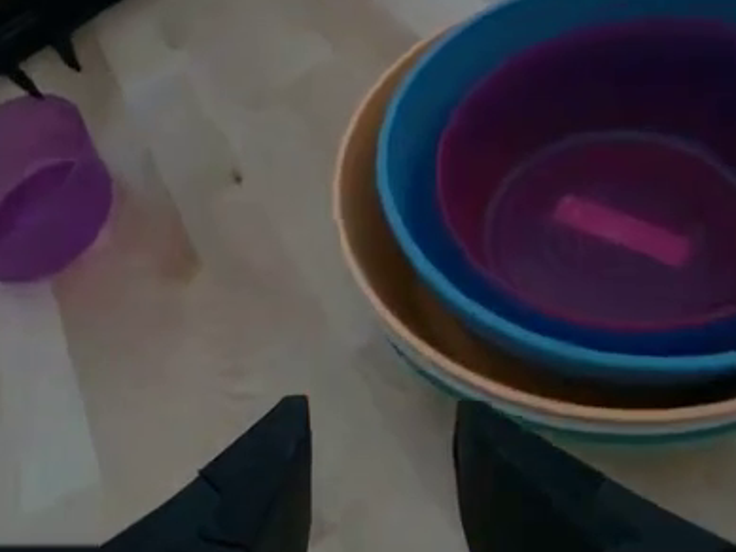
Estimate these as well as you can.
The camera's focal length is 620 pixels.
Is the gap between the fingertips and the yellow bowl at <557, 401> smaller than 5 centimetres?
nope

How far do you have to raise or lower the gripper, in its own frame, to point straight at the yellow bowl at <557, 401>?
2.5 centimetres down

